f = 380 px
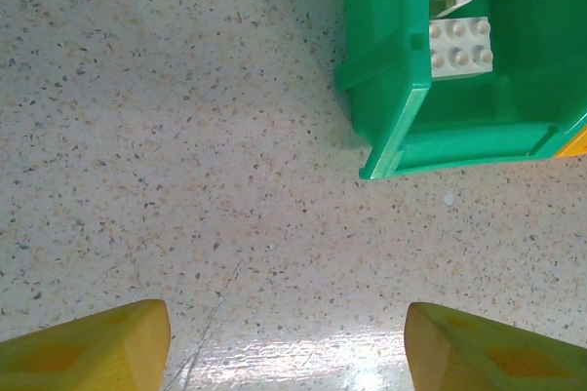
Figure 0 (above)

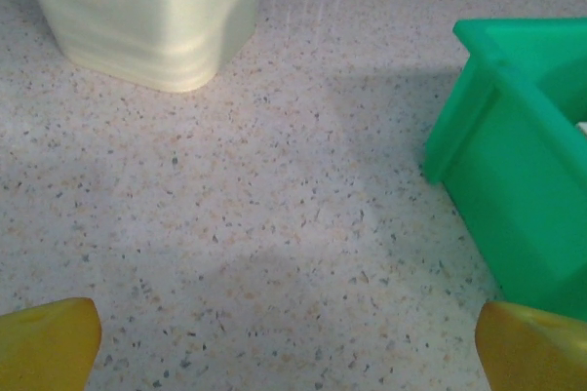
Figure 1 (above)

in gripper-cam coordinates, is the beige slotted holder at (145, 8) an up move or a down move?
Up.
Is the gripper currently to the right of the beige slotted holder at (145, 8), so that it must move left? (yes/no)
Yes.
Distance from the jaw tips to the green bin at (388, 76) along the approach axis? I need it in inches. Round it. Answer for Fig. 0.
4 inches.
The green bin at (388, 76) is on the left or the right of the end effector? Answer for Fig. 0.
Right.
